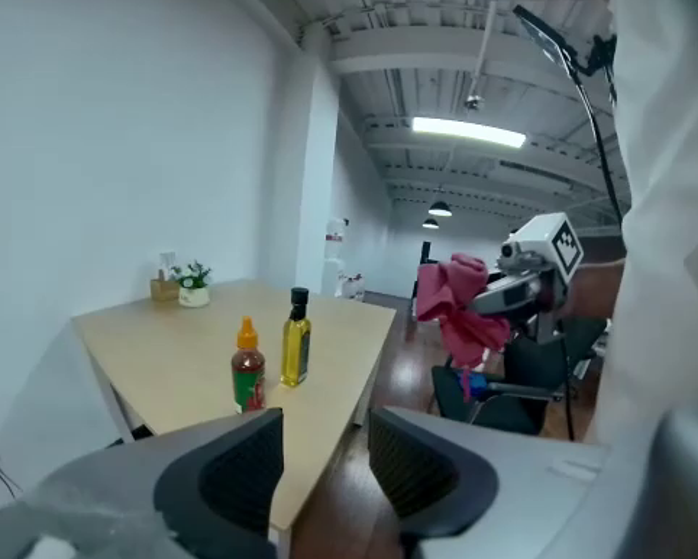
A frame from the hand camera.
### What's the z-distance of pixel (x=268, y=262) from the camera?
around 161.8cm

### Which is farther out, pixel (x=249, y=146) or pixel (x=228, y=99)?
pixel (x=249, y=146)

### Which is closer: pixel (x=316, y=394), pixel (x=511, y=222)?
pixel (x=316, y=394)

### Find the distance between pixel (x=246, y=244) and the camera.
around 135.0cm

